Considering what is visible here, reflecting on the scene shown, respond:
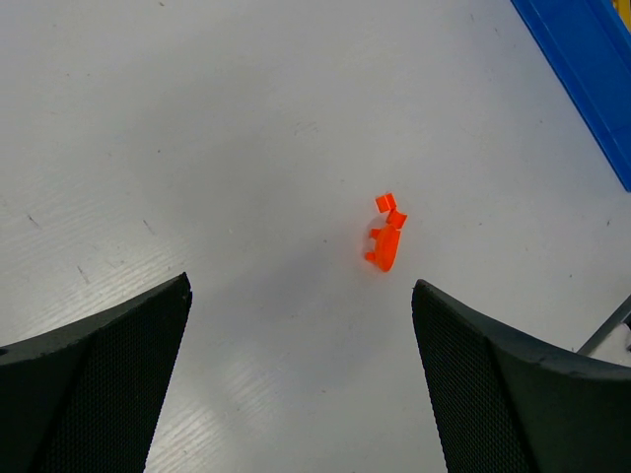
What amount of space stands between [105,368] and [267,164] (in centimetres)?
29.6

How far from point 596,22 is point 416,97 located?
0.211 meters

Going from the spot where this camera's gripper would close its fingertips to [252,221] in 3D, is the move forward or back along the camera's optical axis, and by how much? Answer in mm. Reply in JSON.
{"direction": "forward", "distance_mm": 211}

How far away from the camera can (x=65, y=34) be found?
1.087 ft

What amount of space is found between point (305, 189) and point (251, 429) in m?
0.225

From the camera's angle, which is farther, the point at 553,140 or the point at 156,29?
the point at 553,140

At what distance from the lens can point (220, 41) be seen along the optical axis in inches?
14.50

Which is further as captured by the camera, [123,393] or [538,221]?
[538,221]

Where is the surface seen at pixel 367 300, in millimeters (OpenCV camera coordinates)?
(53, 61, 383)

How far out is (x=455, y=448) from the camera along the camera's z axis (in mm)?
101

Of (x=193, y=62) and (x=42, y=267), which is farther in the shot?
(x=193, y=62)

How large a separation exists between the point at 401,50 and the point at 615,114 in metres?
0.272

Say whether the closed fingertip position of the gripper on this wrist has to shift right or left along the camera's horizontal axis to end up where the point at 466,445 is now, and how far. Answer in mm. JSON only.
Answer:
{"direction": "right", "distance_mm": 44}

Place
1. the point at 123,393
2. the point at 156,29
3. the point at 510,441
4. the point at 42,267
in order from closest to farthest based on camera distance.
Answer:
1. the point at 510,441
2. the point at 123,393
3. the point at 42,267
4. the point at 156,29

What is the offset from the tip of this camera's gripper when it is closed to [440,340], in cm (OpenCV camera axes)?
(4.3, 1.3, -3.5)

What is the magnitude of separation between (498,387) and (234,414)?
1.010 feet

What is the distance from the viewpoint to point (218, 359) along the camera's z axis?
0.339 metres

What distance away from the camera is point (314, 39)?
39.6 centimetres

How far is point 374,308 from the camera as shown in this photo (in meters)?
0.384

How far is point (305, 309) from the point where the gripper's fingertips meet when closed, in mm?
221

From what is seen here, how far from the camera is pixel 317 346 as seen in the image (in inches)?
14.37

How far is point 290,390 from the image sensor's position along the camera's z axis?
35.4 centimetres

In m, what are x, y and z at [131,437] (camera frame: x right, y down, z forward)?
(-0.050, 0.054, 0.104)

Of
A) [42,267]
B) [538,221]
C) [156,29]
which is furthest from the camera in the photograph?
[538,221]

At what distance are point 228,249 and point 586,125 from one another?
476mm

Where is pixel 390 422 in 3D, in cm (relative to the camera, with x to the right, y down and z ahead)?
(7.6, 18.1, 37.8)

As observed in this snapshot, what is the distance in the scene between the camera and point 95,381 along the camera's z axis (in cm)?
8.7
